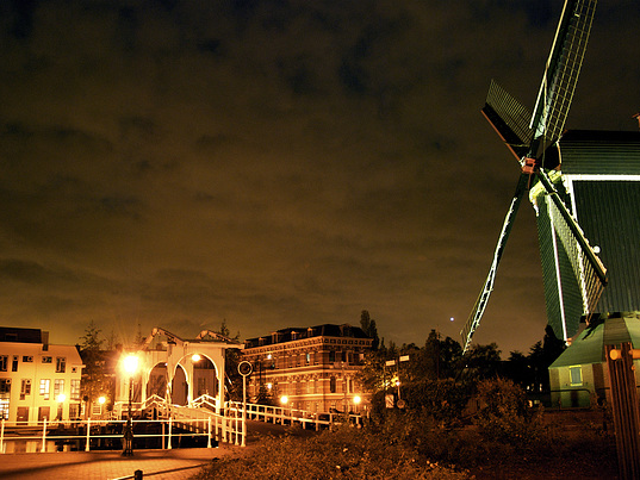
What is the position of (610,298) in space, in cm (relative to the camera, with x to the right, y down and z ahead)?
(1469, 295, 2992)

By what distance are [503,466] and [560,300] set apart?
18466mm

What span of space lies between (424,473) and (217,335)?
22592 mm

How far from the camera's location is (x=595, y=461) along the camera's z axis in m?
16.0

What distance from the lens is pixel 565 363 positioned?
31.1m

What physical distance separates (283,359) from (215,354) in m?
48.7

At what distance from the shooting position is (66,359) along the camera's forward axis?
65.4m

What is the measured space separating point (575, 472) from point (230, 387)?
54672 mm

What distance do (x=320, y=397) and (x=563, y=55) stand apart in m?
49.8

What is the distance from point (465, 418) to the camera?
21.2m

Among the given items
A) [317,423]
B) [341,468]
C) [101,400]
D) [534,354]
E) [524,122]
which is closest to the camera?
[341,468]

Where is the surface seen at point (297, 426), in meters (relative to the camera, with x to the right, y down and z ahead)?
(-1.03, 8.53, 27.49)

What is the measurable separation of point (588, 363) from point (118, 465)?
22.7m

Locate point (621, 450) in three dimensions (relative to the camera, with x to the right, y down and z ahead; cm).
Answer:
(595, 417, 1169)

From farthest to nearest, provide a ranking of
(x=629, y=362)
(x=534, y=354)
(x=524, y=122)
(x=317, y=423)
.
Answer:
(x=534, y=354), (x=524, y=122), (x=317, y=423), (x=629, y=362)

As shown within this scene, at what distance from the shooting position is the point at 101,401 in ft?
186

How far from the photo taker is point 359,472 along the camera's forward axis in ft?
40.2

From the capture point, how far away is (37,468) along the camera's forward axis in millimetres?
16183

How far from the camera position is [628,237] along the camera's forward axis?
30.7 meters

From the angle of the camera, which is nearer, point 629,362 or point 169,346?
point 629,362

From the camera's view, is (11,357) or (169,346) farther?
(11,357)

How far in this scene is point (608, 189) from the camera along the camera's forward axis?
102 feet

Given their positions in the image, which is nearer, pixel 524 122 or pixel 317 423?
pixel 317 423
